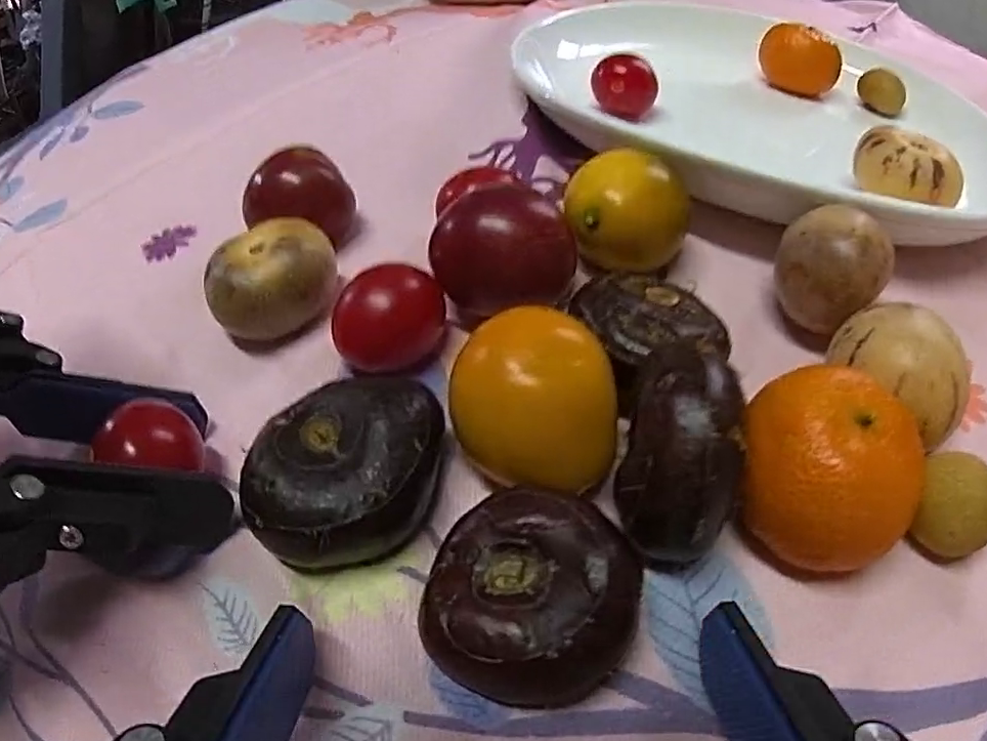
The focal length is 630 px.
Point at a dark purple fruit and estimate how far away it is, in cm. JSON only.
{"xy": [527, 615], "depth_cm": 10.8}
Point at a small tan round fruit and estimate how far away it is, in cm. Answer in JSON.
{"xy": [834, 259], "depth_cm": 15.1}
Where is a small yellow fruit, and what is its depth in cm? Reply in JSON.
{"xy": [959, 513], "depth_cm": 11.7}
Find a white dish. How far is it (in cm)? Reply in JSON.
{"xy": [726, 107], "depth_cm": 26.5}
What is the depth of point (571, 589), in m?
0.109
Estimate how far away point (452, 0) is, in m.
0.419
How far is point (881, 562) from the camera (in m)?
0.129
